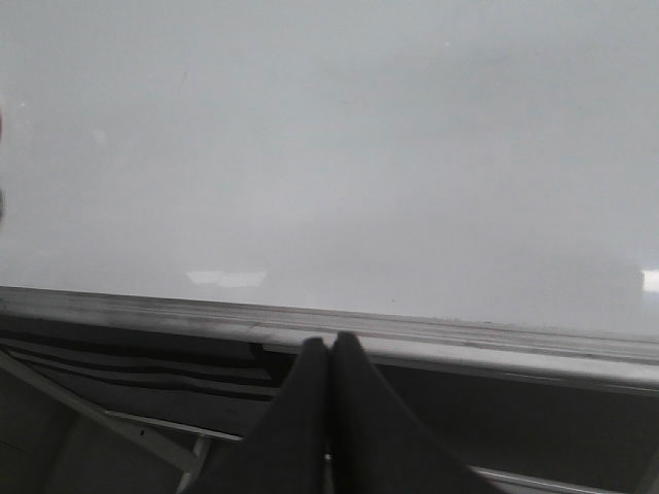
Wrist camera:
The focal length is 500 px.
<question>Give me the range from the camera to pixel (155,18).
Options: 779 mm | 477 mm | 292 mm</question>
<answer>292 mm</answer>
<question>What's the depth of pixel (89,312) in this frame?
Options: 511 mm | 317 mm | 197 mm | 824 mm</question>
<answer>317 mm</answer>
<question>Is pixel (524,217) further away from the camera than pixel (251,249)?
Options: No | Yes</question>
<answer>No</answer>
